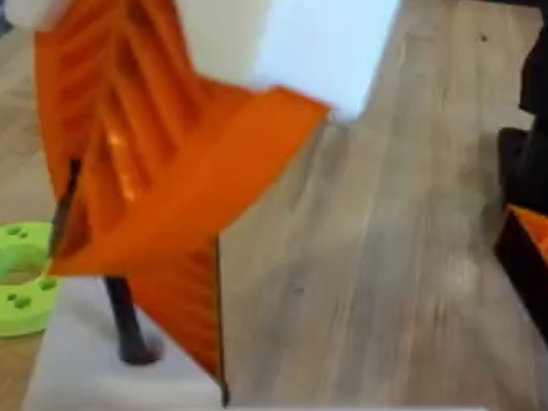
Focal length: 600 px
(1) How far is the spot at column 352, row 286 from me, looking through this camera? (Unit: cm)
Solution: 40.7
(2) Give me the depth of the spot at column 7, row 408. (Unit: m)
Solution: 0.309
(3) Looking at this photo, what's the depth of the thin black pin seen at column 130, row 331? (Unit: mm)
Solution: 112
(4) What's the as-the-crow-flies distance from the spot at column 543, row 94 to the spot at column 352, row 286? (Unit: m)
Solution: 0.179
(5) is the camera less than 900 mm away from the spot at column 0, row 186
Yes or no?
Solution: Yes.
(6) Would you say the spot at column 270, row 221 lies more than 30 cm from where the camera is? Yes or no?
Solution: Yes.
